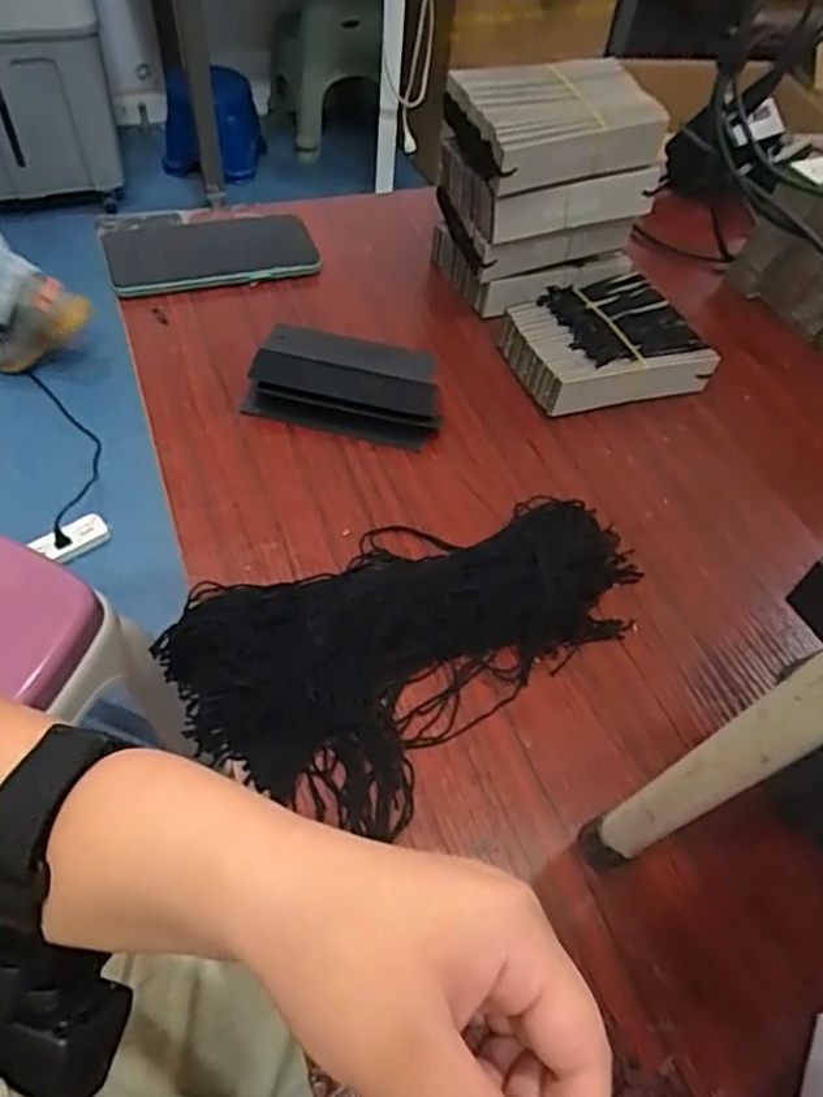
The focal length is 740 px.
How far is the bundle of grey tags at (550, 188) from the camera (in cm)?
56.5
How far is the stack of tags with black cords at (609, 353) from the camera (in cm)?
55.7
